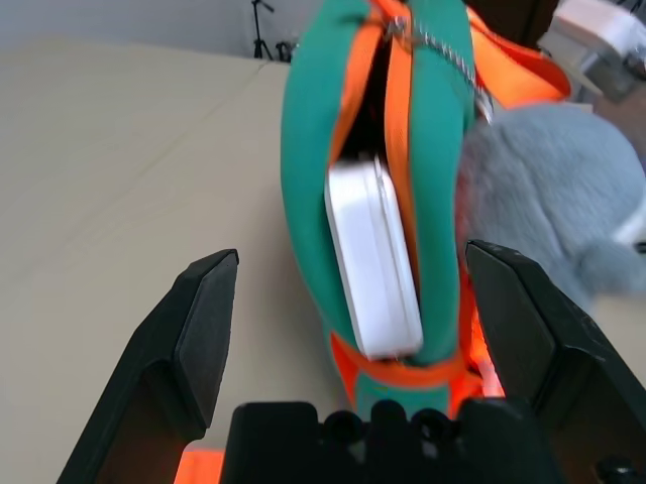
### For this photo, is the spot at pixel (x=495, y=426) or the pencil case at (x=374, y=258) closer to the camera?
The spot at pixel (x=495, y=426)

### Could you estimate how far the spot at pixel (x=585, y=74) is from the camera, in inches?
7.6 in

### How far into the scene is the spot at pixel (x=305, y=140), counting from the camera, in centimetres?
16.3 cm

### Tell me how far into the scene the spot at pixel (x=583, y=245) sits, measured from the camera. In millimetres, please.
139 mm

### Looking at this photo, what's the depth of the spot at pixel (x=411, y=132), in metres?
0.148 m

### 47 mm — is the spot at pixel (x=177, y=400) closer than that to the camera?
No

